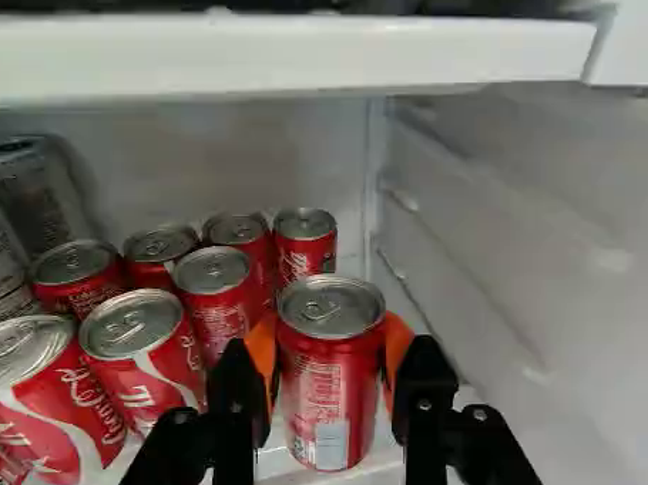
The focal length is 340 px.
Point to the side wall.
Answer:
(631, 297)

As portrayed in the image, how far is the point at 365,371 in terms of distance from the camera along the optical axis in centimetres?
17.3

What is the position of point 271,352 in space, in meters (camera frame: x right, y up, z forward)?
(-0.025, -0.052, 0.159)

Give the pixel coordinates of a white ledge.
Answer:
(218, 61)

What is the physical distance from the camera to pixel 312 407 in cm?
17.7

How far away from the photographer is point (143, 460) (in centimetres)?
10.2

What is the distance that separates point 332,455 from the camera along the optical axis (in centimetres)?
18.9

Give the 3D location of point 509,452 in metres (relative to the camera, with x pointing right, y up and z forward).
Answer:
(0.059, -0.067, 0.101)

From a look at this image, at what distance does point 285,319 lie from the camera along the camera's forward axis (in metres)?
0.18

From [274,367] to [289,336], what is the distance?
0.064 ft

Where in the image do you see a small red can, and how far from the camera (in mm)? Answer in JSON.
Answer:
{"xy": [329, 390], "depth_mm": 171}

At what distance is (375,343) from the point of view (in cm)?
17.2

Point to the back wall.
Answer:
(267, 148)

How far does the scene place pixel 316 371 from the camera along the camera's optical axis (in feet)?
0.55

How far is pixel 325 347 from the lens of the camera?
0.16 metres

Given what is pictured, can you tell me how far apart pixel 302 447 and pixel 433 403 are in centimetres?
10.0

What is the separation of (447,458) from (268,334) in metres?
0.10
